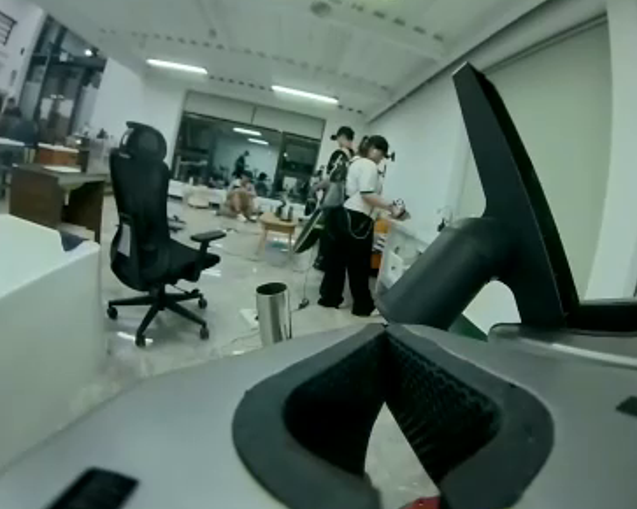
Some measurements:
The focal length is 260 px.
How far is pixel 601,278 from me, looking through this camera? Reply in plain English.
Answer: I'd say 0.89 m.
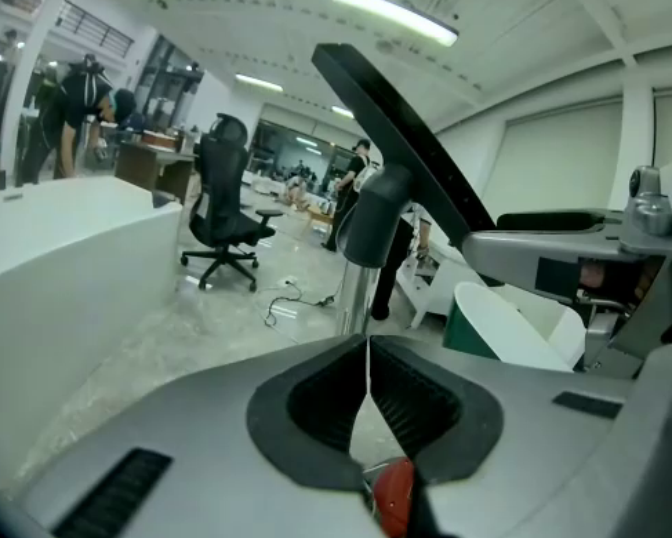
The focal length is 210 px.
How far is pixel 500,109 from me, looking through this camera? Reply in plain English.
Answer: I'd say 1.66 m.
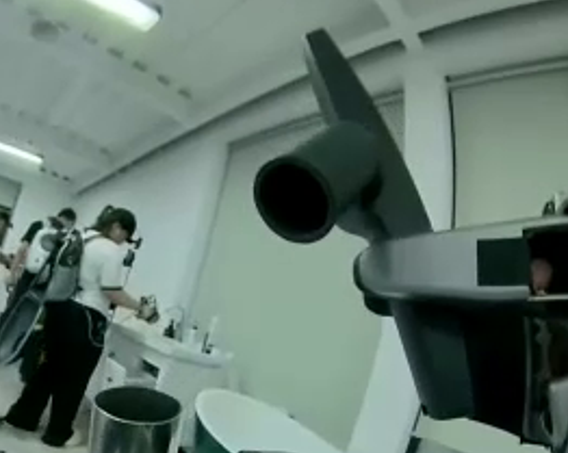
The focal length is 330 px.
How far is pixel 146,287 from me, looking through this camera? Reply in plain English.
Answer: I'd say 2.77 m.
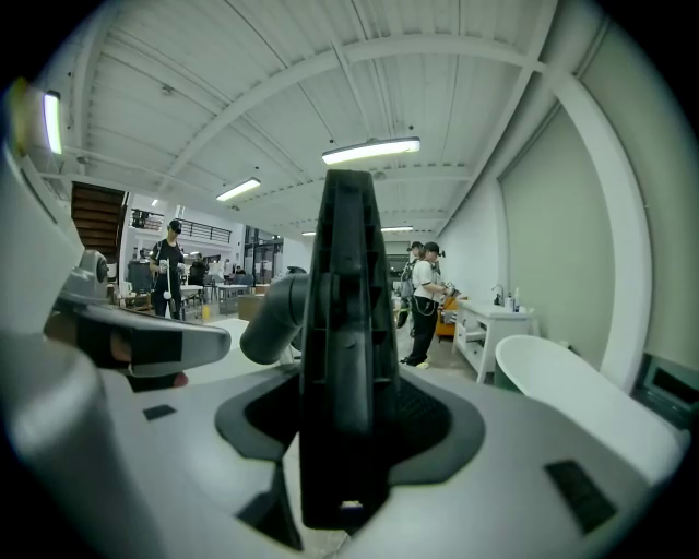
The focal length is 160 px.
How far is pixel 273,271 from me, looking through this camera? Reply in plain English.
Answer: I'd say 4.73 m.
